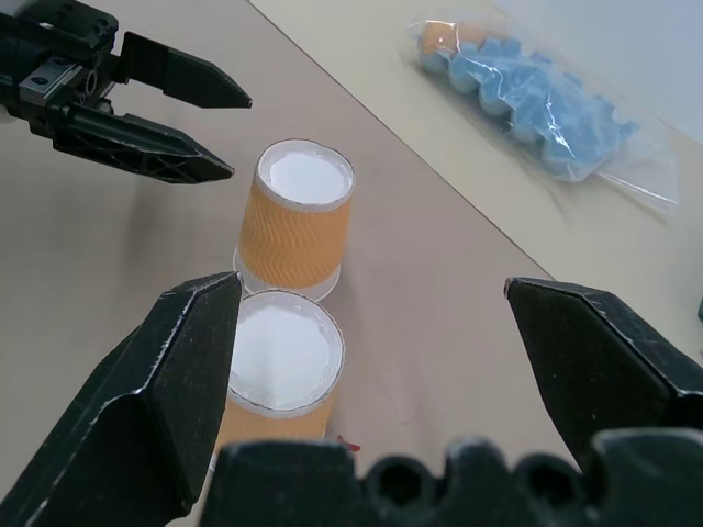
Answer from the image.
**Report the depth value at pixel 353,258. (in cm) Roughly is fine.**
I'd estimate 31 cm.

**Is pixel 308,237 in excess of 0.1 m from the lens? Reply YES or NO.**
YES

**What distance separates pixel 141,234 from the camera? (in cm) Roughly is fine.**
Close to 27 cm.

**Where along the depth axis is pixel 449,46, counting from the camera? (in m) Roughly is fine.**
The depth is 0.48 m.

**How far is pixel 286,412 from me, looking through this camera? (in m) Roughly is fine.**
Roughly 0.15 m.

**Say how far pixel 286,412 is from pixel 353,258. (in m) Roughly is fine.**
~0.17 m

